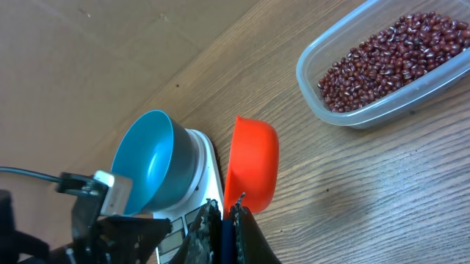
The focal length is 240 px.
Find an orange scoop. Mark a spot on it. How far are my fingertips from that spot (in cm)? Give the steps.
Where the fingertips would meet: at (232, 218), depth: about 9.5 cm
Orange scoop: at (253, 161), depth: about 12.8 cm
Ahead = object depth - fingertip depth = 12.8 - 9.5 = 3.3 cm
Right of the fingertips: about 1.1 cm
Down from the fingertips: about -1.8 cm
Distance = sqrt(ahead^2 + right^2 + down^2) = sqrt(3.3^2 + 1.1^2 + (-1.8)^2) = 3.9 cm
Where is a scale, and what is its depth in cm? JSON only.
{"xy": [204, 189], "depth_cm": 37.1}
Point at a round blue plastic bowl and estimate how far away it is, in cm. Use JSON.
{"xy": [156, 154], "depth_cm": 44.4}
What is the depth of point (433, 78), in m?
0.191
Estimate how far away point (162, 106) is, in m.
0.596
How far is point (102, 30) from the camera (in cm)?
49.4
